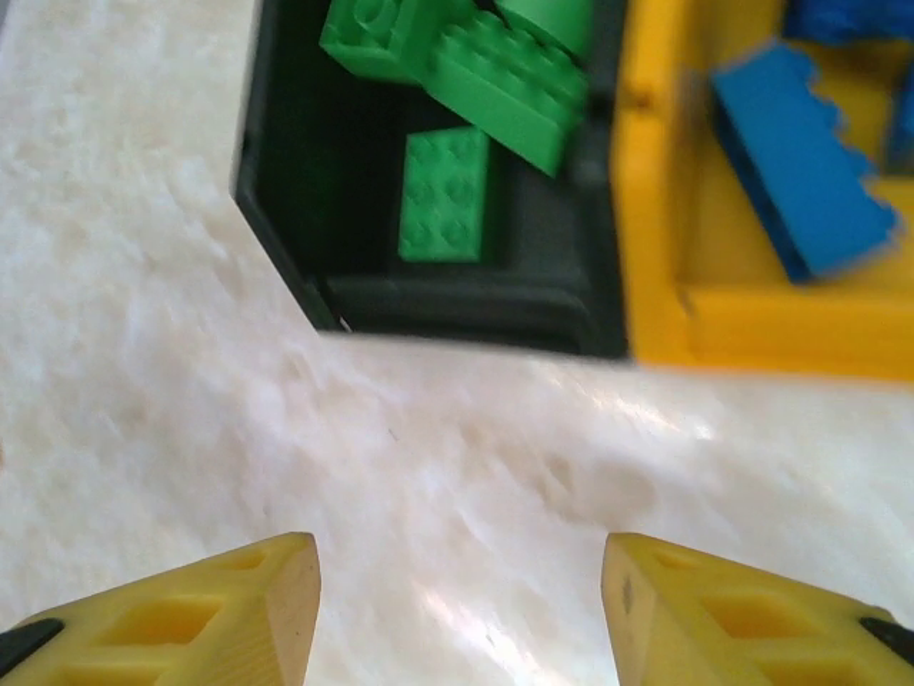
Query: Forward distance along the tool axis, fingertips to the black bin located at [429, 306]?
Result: 10.5 centimetres
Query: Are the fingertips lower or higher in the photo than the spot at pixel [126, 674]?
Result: Higher
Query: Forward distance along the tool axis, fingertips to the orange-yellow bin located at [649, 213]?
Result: 6.0 centimetres
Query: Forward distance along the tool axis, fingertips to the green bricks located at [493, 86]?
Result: 14.2 centimetres
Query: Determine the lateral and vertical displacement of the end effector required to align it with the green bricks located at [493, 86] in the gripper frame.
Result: 1.2 centimetres to the right / 7.0 centimetres up
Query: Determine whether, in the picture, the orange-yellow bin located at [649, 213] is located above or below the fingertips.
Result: Above
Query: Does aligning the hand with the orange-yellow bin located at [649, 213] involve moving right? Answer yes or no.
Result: Yes
